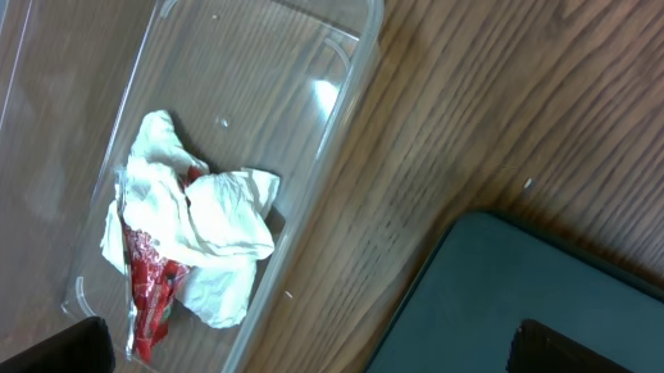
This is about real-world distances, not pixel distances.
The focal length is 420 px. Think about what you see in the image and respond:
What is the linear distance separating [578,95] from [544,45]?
1.34 inches

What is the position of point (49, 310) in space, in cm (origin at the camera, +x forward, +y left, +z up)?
(32.6, 23.3, -10.2)

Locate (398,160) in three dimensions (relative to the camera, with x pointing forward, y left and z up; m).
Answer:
(0.265, -0.041, 0.016)

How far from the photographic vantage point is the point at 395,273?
27.4cm

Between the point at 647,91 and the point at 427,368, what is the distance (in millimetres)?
205

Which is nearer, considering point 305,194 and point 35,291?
point 305,194

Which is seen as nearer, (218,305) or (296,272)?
(218,305)

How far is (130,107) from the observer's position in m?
0.30

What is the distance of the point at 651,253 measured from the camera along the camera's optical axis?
242 mm

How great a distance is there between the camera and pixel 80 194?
0.31m

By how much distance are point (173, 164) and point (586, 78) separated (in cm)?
25.3

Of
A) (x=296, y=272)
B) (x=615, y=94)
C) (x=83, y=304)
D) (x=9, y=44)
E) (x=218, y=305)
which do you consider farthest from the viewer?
(x=83, y=304)

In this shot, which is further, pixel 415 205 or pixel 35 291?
pixel 35 291

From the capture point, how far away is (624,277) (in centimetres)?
24.2

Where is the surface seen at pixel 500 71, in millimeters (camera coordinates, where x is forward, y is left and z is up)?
(246, -97, 67)

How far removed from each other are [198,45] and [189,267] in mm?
153

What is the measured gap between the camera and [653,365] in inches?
9.60

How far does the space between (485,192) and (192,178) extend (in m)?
0.18

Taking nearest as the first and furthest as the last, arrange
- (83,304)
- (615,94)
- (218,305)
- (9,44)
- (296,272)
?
(9,44) → (615,94) → (218,305) → (296,272) → (83,304)

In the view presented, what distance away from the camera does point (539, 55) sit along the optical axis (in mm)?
241

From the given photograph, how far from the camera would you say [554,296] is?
0.25 meters

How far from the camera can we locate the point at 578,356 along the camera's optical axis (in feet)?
0.25

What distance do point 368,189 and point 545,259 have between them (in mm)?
111
